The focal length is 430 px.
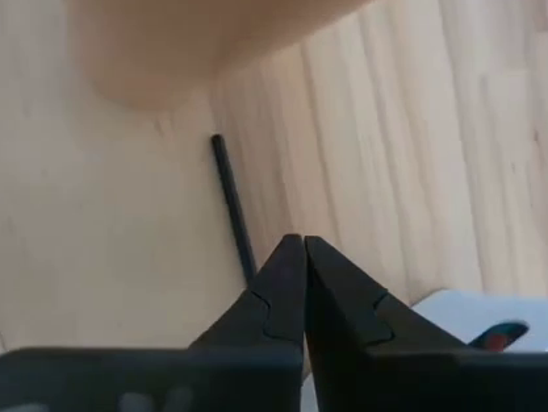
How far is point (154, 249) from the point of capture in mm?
174

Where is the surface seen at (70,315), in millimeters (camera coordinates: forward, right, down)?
(161, -78, 42)

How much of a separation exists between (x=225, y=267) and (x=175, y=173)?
0.046m

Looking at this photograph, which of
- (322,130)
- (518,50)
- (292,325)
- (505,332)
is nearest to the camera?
(292,325)

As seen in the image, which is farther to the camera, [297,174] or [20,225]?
[297,174]

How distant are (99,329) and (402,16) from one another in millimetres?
210

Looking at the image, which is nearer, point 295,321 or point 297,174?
point 295,321

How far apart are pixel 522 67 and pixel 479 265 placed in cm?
12.6

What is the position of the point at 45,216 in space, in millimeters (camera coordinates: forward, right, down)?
(157, -85, 4)

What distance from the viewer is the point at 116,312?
0.551 feet

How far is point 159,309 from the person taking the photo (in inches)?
6.89

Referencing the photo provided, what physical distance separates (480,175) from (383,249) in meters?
0.082

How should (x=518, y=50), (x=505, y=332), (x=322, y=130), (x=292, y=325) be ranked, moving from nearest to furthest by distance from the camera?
1. (x=292, y=325)
2. (x=505, y=332)
3. (x=322, y=130)
4. (x=518, y=50)

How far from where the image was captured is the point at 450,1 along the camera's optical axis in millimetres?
240

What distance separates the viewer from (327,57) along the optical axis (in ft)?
0.678

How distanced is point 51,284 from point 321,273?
12.1 cm

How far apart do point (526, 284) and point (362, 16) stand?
0.194 m

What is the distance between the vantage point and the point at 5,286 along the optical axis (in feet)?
0.499

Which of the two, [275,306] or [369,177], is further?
[369,177]

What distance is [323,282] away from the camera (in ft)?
0.260

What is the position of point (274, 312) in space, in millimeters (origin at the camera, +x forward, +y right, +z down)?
(67, 0, 17)

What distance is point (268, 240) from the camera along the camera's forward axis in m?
0.195

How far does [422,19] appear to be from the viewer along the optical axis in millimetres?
231
